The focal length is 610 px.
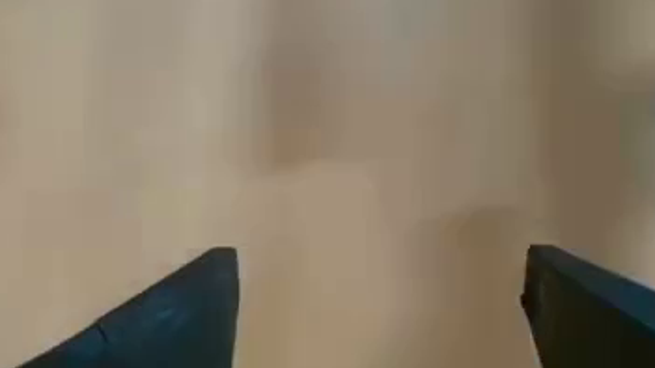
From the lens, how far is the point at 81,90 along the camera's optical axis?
244mm

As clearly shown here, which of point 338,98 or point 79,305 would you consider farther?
point 338,98

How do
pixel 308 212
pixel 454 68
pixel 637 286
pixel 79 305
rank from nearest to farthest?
pixel 637 286
pixel 79 305
pixel 308 212
pixel 454 68

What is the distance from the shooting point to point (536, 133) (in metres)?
0.29

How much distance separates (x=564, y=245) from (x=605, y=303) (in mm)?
215

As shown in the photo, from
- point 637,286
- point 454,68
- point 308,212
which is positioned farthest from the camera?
point 454,68

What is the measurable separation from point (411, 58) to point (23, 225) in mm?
178

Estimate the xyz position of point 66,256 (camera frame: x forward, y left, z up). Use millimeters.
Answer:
(233, 100, -28)

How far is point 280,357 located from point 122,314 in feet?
0.58

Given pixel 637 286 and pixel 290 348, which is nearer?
pixel 637 286

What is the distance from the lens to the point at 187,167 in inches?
9.80

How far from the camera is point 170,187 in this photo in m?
0.25

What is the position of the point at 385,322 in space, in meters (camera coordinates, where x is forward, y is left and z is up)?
(0.258, -0.025, -0.058)

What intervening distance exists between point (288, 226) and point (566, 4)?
0.17m

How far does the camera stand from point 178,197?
0.25 m

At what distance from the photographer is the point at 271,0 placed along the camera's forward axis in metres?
0.27

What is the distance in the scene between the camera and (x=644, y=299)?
0.08 meters

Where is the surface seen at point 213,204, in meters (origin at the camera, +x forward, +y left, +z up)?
(0.249, 0.047, -0.008)

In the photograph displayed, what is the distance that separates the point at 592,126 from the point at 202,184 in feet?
0.55

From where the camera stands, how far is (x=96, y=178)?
0.788 ft

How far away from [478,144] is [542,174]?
1.36 inches

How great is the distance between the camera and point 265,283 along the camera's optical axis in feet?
0.82

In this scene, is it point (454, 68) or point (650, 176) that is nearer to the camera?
point (650, 176)
